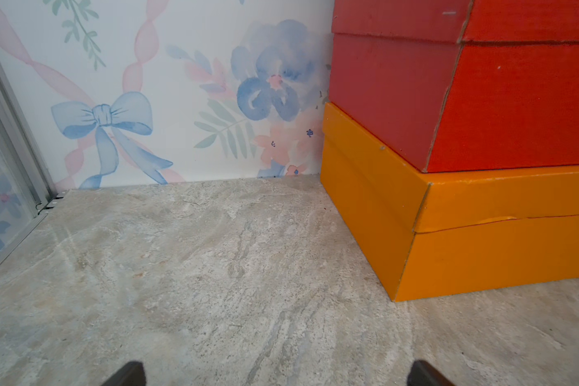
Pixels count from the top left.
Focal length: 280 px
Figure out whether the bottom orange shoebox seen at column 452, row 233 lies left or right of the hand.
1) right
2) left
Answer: 1
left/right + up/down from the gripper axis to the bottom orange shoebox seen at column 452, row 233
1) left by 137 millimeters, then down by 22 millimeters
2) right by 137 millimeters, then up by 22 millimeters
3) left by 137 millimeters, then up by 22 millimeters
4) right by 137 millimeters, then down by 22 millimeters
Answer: 4
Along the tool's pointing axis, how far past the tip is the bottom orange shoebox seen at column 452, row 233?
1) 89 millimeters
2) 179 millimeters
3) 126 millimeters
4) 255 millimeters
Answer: 3
